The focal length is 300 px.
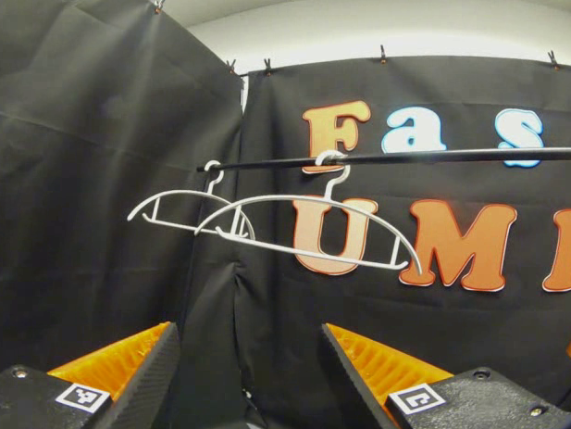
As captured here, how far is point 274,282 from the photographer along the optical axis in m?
1.165

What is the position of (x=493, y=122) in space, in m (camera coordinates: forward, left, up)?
(0.794, -0.737, 0.332)

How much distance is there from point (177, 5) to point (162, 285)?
98.90 inches

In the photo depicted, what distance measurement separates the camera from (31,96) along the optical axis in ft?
1.415

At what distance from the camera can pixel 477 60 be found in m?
0.843

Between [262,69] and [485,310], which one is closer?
[485,310]

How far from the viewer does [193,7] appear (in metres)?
1.865

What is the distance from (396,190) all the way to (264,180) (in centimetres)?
54.9

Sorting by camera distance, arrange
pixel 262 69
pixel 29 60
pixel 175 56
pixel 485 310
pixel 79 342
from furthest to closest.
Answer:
pixel 262 69, pixel 175 56, pixel 485 310, pixel 79 342, pixel 29 60

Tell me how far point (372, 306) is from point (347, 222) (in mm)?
341

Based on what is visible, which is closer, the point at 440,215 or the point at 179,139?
the point at 440,215

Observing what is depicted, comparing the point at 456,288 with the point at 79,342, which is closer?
the point at 79,342

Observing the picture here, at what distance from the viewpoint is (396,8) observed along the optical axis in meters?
1.510

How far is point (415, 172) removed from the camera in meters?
0.895

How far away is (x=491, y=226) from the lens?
752 mm

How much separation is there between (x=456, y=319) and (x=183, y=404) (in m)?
1.024

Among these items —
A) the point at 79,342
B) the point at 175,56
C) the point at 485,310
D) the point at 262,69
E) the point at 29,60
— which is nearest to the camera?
the point at 29,60

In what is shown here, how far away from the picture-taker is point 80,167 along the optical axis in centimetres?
60.5

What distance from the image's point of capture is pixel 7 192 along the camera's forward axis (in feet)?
1.375

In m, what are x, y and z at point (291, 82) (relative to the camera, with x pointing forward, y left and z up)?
(1.213, -0.037, 0.674)

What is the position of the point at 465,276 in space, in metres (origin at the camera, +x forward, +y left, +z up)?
(0.773, -0.554, -0.226)

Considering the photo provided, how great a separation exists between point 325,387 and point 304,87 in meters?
1.408

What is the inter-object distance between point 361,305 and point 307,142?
28.27 inches
